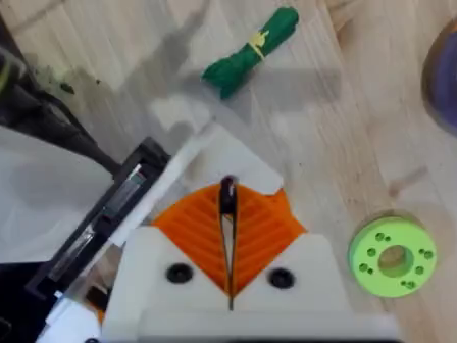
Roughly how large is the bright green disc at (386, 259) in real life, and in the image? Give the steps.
Physical size ≈ 8.7 cm
Opposite edges: (355, 275), (431, 237)
Size in the image = √((431 - 355)² + (275 - 237)²) = 85 px
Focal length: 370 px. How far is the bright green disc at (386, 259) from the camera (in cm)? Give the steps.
Depth = focal length × physical size / size in the image = 370 × 8.7 / 85 = 37.9 cm
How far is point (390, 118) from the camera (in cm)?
37.9
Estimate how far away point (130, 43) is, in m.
0.361
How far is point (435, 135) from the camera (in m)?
0.383
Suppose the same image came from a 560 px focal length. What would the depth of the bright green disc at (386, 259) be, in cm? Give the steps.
Depth = focal length × physical size / size in the image = 560 × 8.7 / 85 = 57.3 cm
